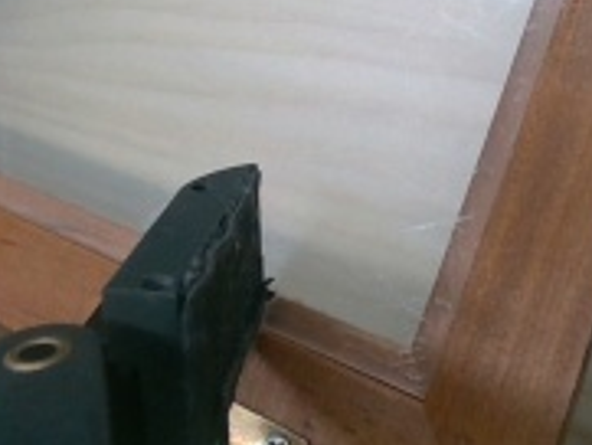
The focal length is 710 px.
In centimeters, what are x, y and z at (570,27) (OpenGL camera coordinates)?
(3.6, 2.5, -8.7)

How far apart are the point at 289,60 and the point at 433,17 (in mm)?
40

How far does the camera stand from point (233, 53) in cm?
20.0

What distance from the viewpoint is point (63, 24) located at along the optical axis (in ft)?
0.77

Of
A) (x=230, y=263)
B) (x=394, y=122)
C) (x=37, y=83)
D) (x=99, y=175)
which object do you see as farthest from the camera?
(x=37, y=83)

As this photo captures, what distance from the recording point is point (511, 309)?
8.1 cm

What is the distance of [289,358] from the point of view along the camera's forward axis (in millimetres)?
93

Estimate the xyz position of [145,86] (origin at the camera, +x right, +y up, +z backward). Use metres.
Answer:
(-0.043, 0.039, -0.209)

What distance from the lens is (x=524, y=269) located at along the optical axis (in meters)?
0.08

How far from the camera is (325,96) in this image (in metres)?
0.18

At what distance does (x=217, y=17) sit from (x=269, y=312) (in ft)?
0.43

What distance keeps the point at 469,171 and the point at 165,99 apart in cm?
9.2

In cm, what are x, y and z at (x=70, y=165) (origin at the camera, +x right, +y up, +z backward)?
(-6.3, 1.7, -21.0)

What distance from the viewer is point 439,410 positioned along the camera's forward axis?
8.2cm

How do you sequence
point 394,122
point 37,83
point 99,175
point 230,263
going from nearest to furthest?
point 230,263 < point 394,122 < point 99,175 < point 37,83

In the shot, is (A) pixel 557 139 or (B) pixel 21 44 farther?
(B) pixel 21 44

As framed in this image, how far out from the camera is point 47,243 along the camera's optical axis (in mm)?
120

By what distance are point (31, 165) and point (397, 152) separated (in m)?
0.11

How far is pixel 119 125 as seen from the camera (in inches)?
8.18

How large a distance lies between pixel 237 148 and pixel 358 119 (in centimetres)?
3.3

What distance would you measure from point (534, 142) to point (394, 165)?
8.2 cm

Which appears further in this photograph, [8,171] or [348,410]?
[8,171]

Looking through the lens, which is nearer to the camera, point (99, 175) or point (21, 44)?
point (99, 175)
